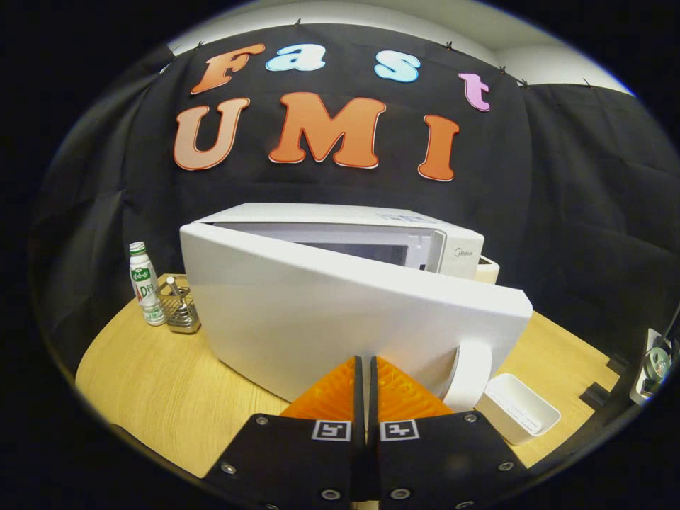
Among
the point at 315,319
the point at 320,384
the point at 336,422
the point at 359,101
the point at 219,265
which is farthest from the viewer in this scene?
the point at 359,101

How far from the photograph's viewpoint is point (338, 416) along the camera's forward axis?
77mm

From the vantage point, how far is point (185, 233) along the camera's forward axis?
0.652ft

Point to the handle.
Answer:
(471, 375)

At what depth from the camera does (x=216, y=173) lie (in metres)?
0.645

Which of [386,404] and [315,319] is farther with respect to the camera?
[315,319]

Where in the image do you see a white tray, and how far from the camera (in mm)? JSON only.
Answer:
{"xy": [518, 408], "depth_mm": 173}

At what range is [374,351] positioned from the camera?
0.141 metres

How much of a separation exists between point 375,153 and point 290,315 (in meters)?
0.696

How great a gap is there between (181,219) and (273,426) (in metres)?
0.857

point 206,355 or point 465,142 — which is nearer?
point 206,355

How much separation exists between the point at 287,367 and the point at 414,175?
0.759 meters

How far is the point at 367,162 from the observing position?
0.697 metres

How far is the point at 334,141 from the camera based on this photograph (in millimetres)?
656

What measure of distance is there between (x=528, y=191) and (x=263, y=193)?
1129 mm

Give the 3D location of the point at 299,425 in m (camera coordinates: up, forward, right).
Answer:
(-0.073, 0.063, -0.018)

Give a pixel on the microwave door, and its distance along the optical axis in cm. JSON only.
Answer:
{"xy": [329, 312], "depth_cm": 14.6}

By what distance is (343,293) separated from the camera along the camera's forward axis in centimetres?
13.7

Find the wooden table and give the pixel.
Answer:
(144, 382)

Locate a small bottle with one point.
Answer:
(144, 283)

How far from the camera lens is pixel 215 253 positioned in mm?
182

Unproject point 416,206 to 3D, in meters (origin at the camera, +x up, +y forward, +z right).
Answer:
(0.199, 0.771, 0.267)
